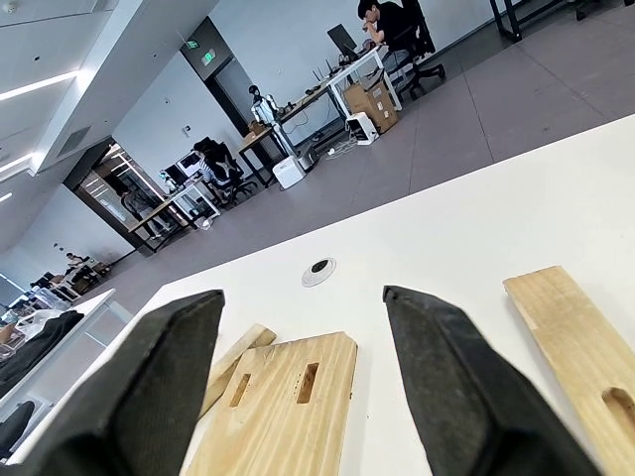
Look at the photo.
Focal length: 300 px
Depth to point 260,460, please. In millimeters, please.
225 mm
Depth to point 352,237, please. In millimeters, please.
462 mm
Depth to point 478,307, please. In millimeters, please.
253 mm
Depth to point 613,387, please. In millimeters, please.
149 mm
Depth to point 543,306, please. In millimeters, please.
204 mm
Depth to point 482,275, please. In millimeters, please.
276 mm
